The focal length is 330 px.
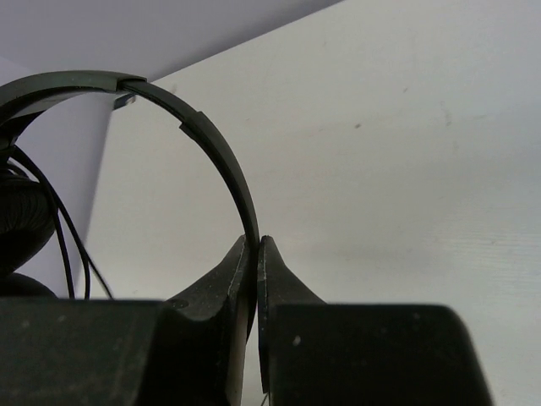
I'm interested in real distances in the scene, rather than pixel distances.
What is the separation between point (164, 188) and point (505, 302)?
1.945 ft

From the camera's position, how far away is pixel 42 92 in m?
0.117

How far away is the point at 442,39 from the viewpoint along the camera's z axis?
0.410 metres

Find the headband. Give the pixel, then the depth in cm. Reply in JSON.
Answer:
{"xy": [215, 148], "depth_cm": 11.7}

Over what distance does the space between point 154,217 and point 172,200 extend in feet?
0.204

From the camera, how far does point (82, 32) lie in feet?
2.135

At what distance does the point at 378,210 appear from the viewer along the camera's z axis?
412 millimetres

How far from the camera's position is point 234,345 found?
61 mm

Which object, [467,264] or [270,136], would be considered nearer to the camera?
[467,264]

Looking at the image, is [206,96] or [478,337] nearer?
[478,337]

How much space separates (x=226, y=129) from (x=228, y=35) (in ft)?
0.616

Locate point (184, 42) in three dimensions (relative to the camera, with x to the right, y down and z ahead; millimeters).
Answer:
(-173, -331, 659)

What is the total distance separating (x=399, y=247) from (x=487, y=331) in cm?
11.8

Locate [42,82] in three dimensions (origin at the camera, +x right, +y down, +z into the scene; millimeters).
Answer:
(-81, -44, 116)

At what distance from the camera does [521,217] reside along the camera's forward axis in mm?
325

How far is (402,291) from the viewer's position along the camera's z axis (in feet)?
1.233

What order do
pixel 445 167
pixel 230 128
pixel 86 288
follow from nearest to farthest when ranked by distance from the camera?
pixel 445 167 → pixel 230 128 → pixel 86 288

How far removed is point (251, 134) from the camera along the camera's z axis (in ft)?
1.867
